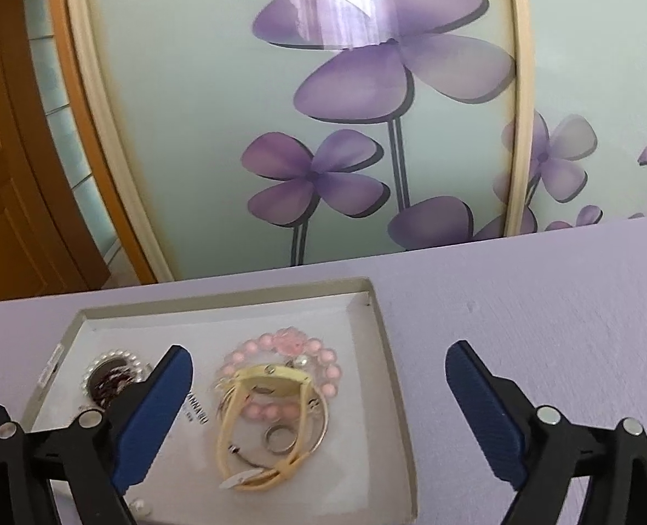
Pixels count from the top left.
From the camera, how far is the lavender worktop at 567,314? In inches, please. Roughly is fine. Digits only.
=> 9
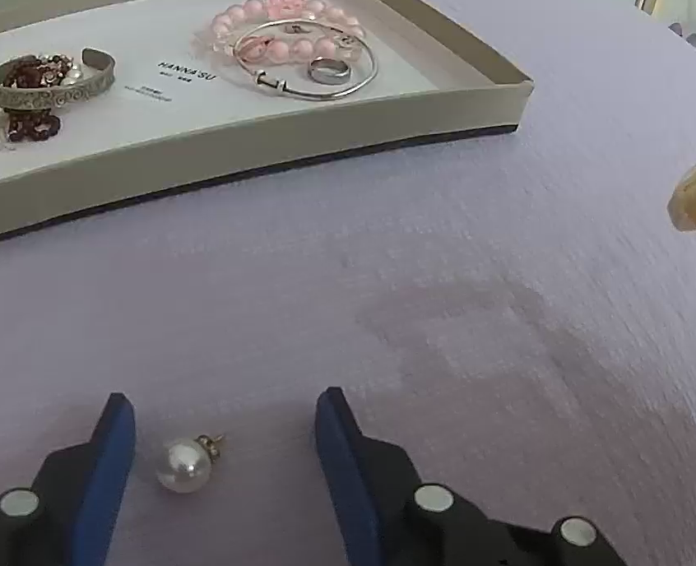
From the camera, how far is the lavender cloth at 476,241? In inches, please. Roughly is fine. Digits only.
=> 7
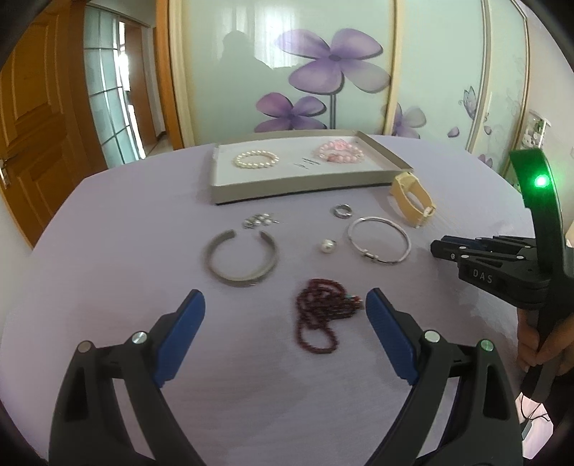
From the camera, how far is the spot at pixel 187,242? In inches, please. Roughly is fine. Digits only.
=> 9
